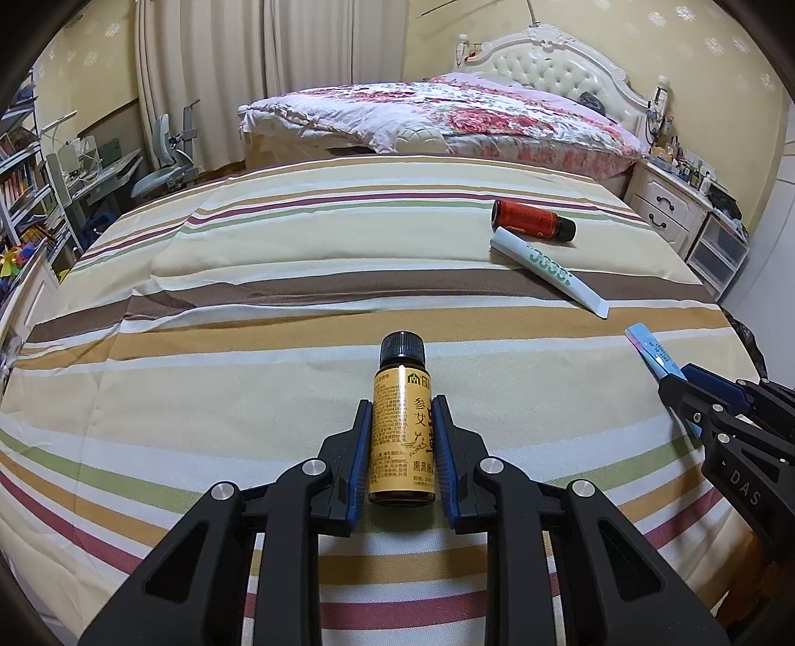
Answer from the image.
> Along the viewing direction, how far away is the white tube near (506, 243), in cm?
19 cm
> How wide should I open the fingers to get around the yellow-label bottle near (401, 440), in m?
0.02 m
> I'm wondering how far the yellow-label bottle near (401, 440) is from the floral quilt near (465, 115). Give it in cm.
76 cm
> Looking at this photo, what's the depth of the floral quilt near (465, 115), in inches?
23 in
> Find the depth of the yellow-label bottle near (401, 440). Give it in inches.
4 in
